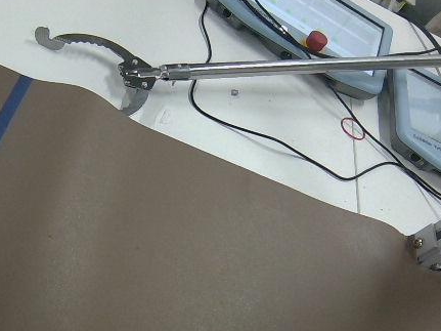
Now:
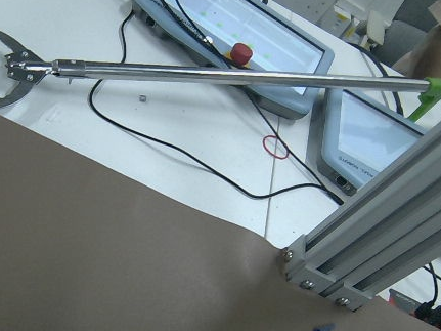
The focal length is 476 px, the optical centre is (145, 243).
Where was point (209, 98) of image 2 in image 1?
[288, 86]
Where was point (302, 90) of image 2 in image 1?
[372, 72]
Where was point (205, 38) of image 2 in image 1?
[281, 27]
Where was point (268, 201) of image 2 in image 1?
[355, 182]
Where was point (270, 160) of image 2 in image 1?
[350, 142]
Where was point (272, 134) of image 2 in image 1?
[348, 116]
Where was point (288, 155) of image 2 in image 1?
[364, 135]
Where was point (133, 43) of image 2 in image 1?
[214, 36]
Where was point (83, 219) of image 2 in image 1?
[255, 224]
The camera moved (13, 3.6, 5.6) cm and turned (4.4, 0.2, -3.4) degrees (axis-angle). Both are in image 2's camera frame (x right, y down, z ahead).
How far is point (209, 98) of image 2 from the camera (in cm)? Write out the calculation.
Same point in image 1: (288, 86)
Lens distortion: small
Corrected for the turn = (288, 86) rotated by (-4.4, -0.2, 3.4) degrees = (291, 134)
Shift in x = 291 − 209 = 82 px
Pixels from centre = 291 − 145 = 146 px
Depth = (focal length × move right − pixels from centre × move ahead) / shift = (476 × 13 − 146 × 5.6) / 82 = (6188 − 817.6) / 82 = 5370.4 / 82 = 65.5 cm
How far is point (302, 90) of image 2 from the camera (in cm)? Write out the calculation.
Same point in image 1: (372, 72)
Lens distortion: small
Corrected for the turn = (372, 72) rotated by (-4.4, -0.2, 3.4) degrees = (373, 126)
Shift in x = 373 − 302 = 71 px
Pixels from centre = 373 − 145 = 228 px
Depth = (focal length × move right − pixels from centre × move ahead) / shift = (476 × 13 − 228 × 5.6) / 71 = (6188 − 1276.8) / 71 = 4911.2 / 71 = 69.2 cm
